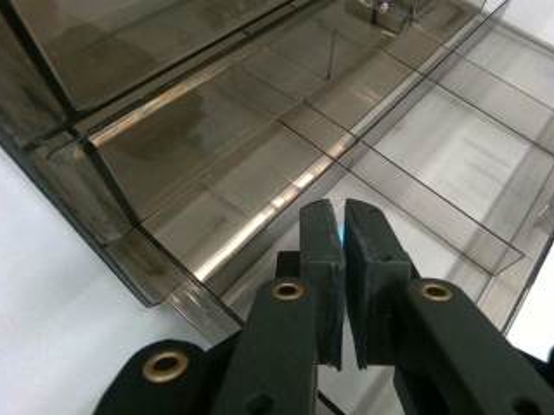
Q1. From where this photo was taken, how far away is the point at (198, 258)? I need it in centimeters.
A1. 12.6 centimeters

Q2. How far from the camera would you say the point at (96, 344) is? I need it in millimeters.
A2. 113 millimeters

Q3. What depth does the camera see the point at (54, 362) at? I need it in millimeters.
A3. 110 millimeters

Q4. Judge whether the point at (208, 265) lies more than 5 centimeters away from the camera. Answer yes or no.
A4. yes

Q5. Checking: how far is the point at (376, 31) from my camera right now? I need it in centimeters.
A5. 11.9 centimeters

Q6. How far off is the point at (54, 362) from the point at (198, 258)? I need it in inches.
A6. 1.9 inches

